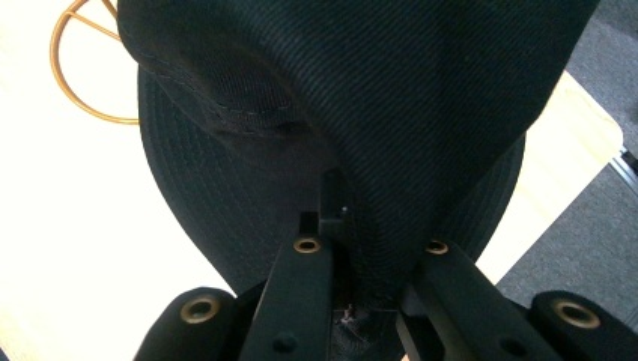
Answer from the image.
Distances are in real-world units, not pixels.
The straight-line distance between point column 336, row 226 and point column 361, row 100 is 4 cm.
From where the picture was taken, point column 47, row 160 is about 30 cm away.
Point column 336, row 226 lies at roughly 9 cm from the camera.
